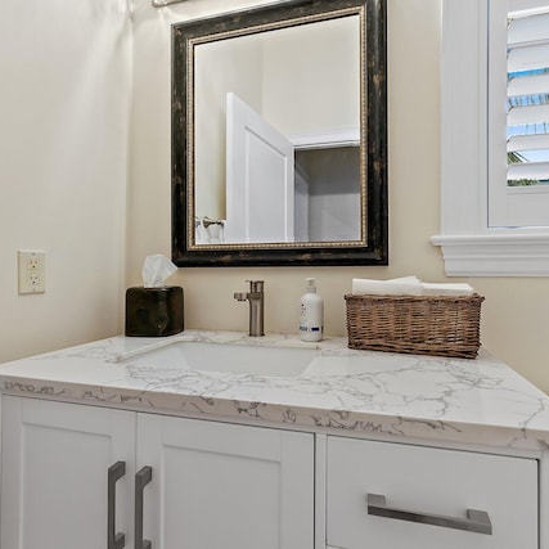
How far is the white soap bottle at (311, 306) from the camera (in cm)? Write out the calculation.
Edges: (311, 277), (311, 342)
True span: about 17.5 cm
Span in pixels = 342 - 277 = 65 px
Focal length: about 430 px
Depth = focal length * true span / span in pixels = 430 * 17.5 / 65 = 115.8 cm
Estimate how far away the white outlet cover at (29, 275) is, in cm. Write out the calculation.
Edges: (30, 250), (30, 294)
True span: about 11.2 cm
Span in pixels = 294 - 250 = 44 px
Depth = focal length * true span / span in pixels = 430 * 11.2 / 44 = 109.5 cm
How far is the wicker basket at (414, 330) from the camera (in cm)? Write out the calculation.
Edges: (346, 325), (480, 325)
True span: about 31.3 cm
Span in pixels = 480 - 346 = 134 px
Depth = focal length * true span / span in pixels = 430 * 31.3 / 134 = 100.4 cm
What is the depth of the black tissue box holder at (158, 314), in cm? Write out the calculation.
Edges: (124, 311), (184, 311)
True span: about 17.0 cm
Span in pixels = 184 - 124 = 60 px
Depth = focal length * true span / span in pixels = 430 * 17.0 / 60 = 121.8 cm
